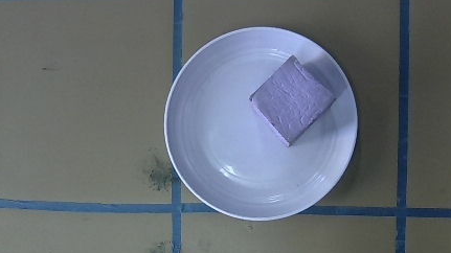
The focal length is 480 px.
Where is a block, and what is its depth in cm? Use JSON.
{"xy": [292, 99], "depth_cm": 45.4}
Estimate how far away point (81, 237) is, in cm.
54.5
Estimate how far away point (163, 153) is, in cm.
53.4
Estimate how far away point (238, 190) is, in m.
0.519
